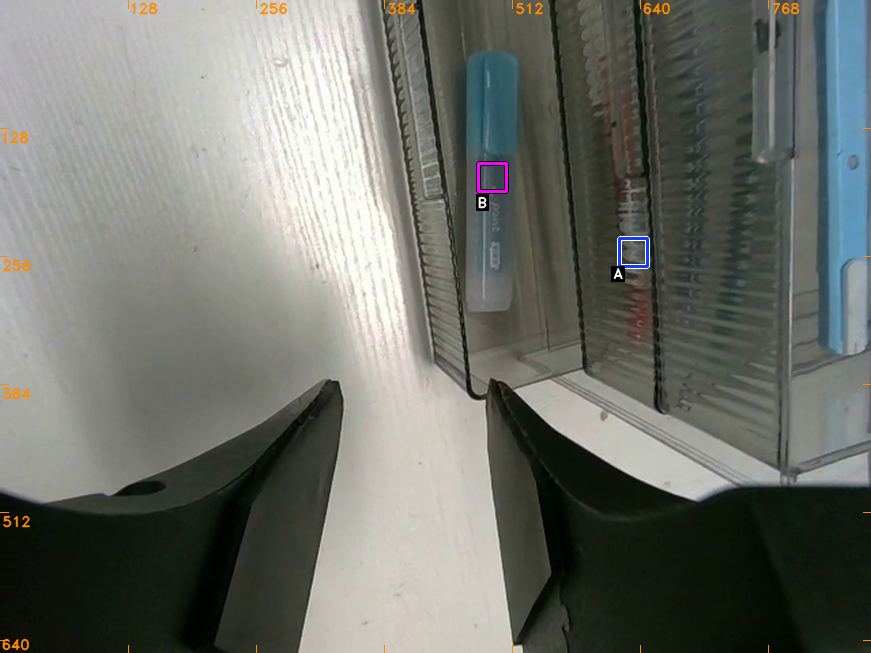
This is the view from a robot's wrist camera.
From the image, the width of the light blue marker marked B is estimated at 22 mm.
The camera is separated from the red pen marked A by 183 mm.
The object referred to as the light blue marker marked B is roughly 118 mm long.
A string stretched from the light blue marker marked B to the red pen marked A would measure 88 mm.
